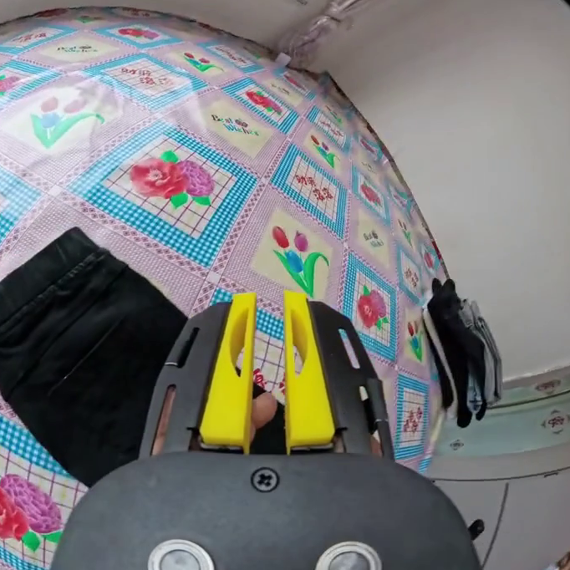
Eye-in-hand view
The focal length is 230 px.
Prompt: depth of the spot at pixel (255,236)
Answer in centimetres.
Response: It's 34.1 cm away.

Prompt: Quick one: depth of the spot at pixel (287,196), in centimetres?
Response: The spot at pixel (287,196) sits about 42.9 cm away.

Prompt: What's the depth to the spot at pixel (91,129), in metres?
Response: That's 0.224 m.

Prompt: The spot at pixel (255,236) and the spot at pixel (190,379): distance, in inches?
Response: Estimated: 11.3 in.

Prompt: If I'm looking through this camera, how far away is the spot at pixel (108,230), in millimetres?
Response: About 211 mm.

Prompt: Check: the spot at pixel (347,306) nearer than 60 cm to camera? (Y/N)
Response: Y.

